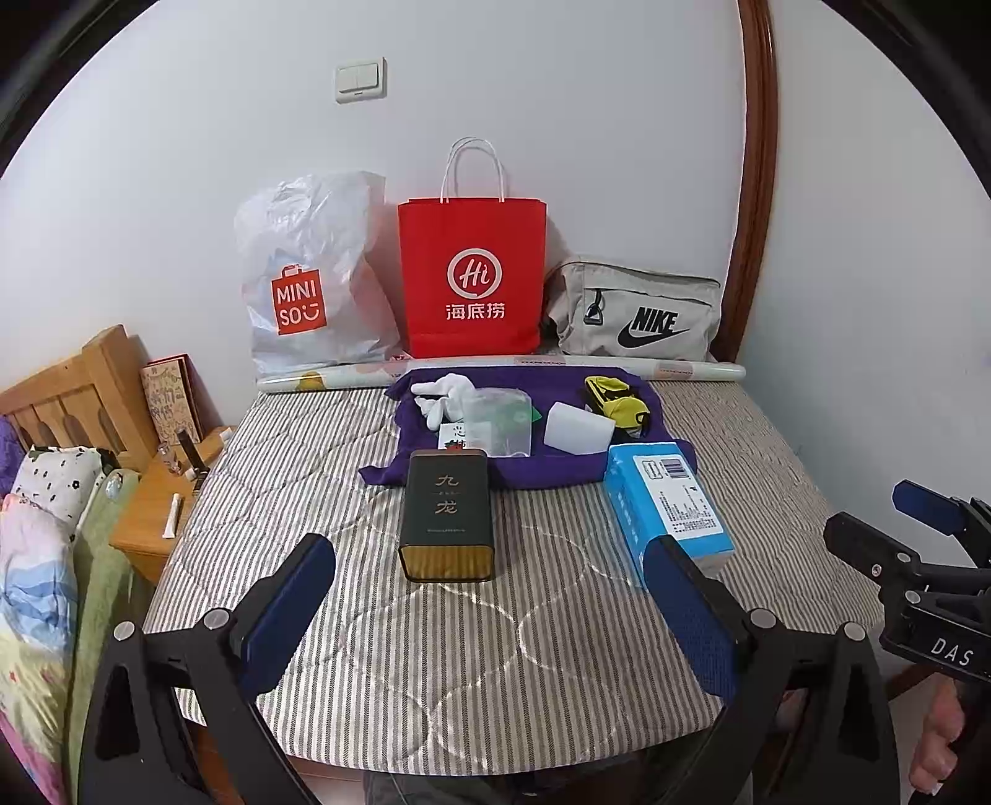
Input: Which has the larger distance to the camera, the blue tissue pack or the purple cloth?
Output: purple cloth
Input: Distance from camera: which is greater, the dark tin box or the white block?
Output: white block
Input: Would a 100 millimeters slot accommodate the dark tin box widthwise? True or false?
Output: true
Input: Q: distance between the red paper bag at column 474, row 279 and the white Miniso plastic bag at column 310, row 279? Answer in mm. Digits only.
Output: 253
